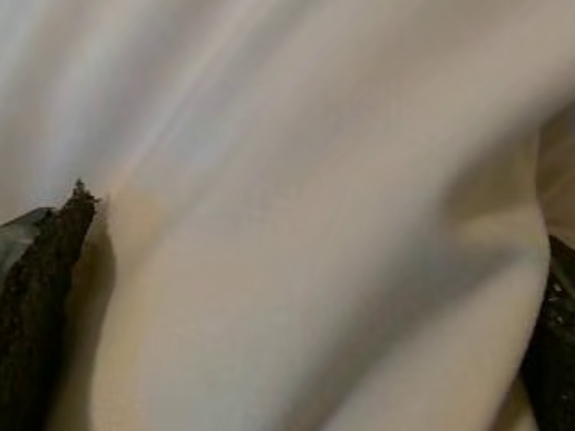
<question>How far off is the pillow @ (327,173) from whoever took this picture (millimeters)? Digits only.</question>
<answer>80</answer>
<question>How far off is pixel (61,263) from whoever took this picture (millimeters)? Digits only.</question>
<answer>94</answer>
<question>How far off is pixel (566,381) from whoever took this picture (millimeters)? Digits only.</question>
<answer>83</answer>
